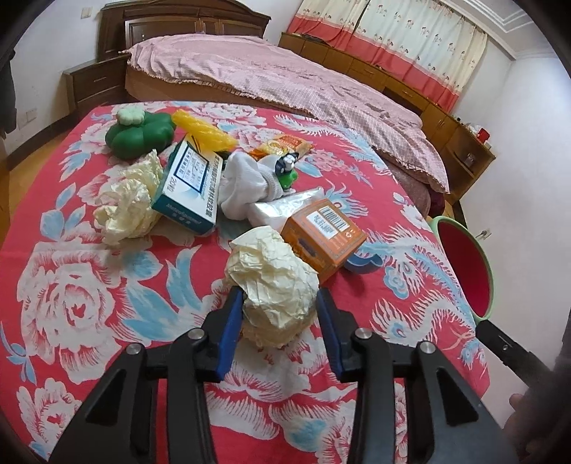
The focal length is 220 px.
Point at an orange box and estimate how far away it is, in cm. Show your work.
Location: (322, 236)
Edges: (297, 211), (344, 261)
Size in the image = sqrt((344 - 297)^2 + (261 - 211)^2) = 69 px
Physical size ≈ 4.4 cm
Distance from the camera = focal length * physical size / size in the image = 220 * 4.4 / 69 = 14.0 cm
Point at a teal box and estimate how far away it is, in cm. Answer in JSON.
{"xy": [187, 192], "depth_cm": 14.7}
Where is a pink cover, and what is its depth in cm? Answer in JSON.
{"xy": [385, 132], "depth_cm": 66.2}
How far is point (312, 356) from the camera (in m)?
0.136
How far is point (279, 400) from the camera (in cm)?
11.1
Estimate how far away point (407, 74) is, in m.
2.028
